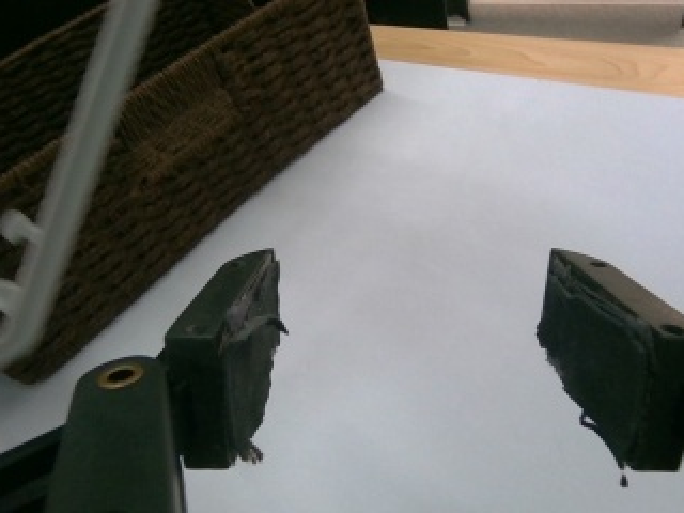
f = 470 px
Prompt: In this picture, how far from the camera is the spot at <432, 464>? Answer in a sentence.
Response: I'd estimate 213 mm.

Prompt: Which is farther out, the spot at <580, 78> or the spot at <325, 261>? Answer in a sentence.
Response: My answer is the spot at <580, 78>.

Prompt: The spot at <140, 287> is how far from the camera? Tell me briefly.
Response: About 342 mm from the camera.

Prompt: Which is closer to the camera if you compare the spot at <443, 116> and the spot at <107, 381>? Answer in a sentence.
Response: The nearer one is the spot at <107, 381>.

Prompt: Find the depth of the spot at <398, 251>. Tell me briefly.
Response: About 301 mm.

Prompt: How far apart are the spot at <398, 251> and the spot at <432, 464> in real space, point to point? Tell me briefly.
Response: 134 mm or so.

